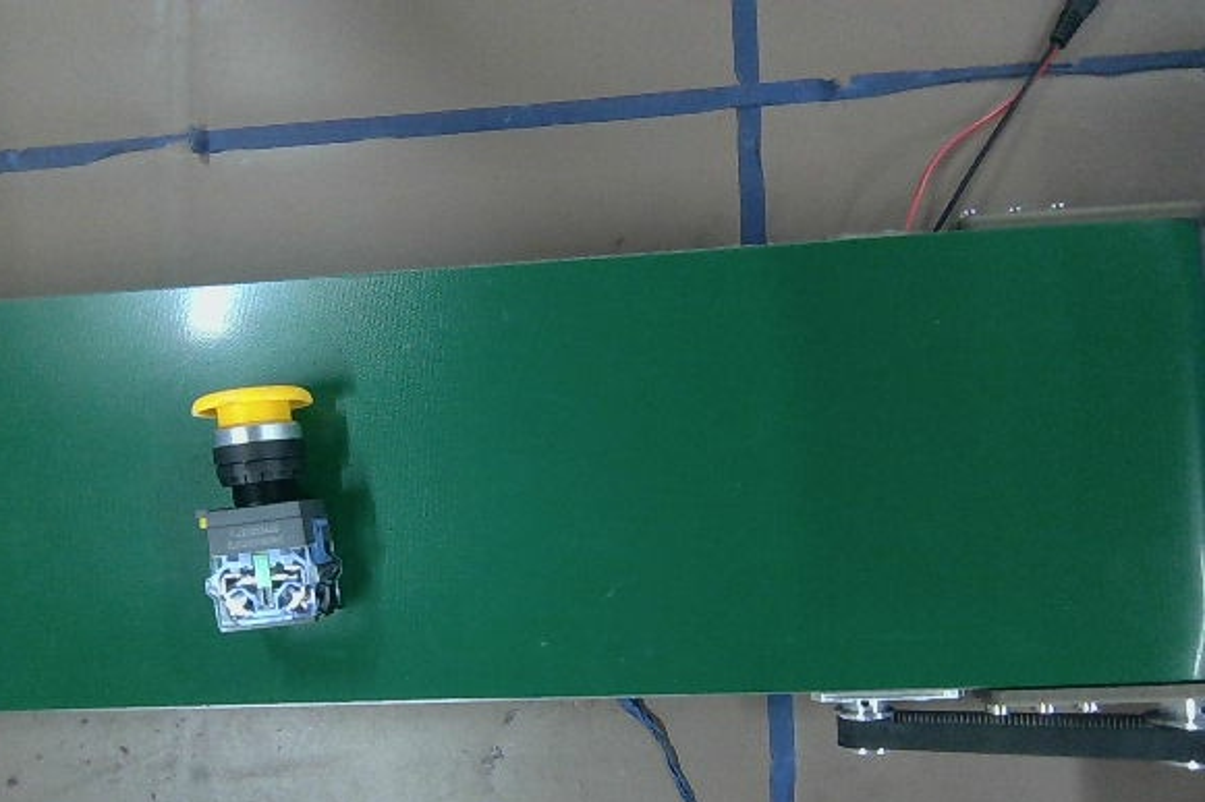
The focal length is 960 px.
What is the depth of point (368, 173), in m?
0.413
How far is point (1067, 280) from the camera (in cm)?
31.4
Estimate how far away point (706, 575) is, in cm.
32.4
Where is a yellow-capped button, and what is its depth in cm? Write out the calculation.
Position in the image: (243, 405)
Edge pixels: (194, 412), (311, 399)
Size in pixels = sqrt((311 - 194)^2 + (412 - 399)^2) = 118 px
Real size: about 3.9 cm
Distance from the camera = focal length * real size / size in pixels = 960 * 3.9 / 118 = 31.7 cm
